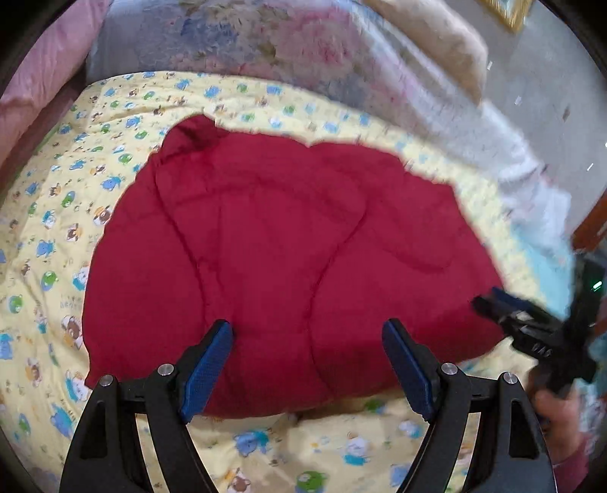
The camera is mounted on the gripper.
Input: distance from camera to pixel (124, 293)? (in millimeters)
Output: 123 mm
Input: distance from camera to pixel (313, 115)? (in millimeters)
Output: 525 mm
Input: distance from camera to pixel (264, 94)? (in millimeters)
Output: 483 mm
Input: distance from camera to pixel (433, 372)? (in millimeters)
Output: 71 mm
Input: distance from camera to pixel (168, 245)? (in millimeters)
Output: 151 mm
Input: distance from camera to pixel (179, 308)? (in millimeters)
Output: 133 mm
